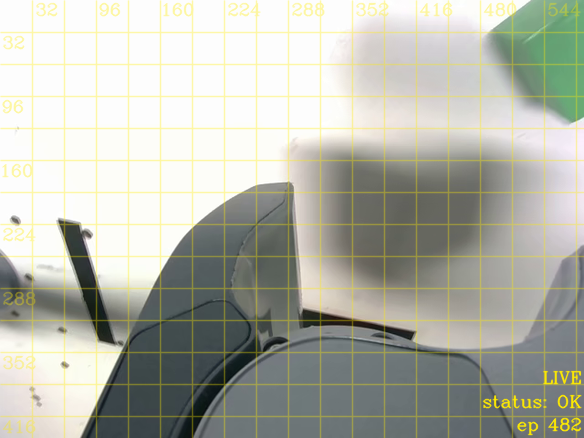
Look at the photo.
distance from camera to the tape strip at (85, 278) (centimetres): 31
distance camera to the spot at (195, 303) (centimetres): 7
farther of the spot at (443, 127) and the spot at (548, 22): spot at (443, 127)
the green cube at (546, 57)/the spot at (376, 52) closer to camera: green cube at (546, 57)
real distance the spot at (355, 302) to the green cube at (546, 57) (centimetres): 19
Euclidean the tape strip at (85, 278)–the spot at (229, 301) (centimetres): 29
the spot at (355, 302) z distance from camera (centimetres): 27
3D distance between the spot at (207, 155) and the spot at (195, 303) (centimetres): 16
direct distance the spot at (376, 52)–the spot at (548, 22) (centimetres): 7
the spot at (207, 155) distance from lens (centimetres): 22
